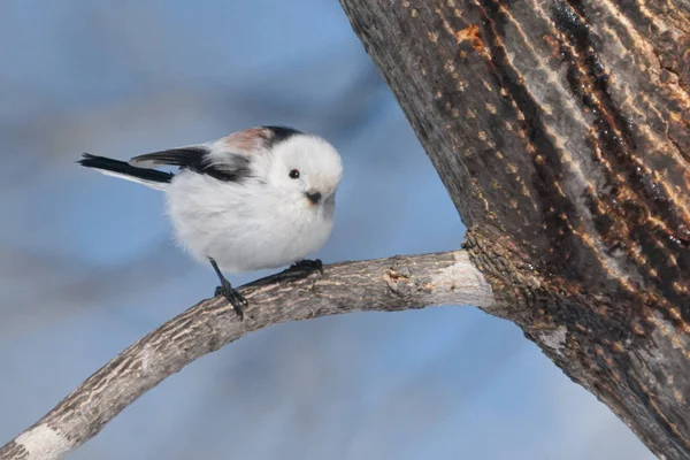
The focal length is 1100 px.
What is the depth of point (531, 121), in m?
0.31
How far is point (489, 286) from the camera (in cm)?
33.9
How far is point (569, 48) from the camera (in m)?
0.30
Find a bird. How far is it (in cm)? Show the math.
Pixel: (243, 199)
Opposite edges: (77, 162), (332, 208)
Apparent size = √((332 − 77)² + (208 − 162)²) = 259 px
Physical size ≈ 8.6 cm
Depth = focal length × physical size / apparent size = 1100 × 8.6 / 259 = 36.5 cm
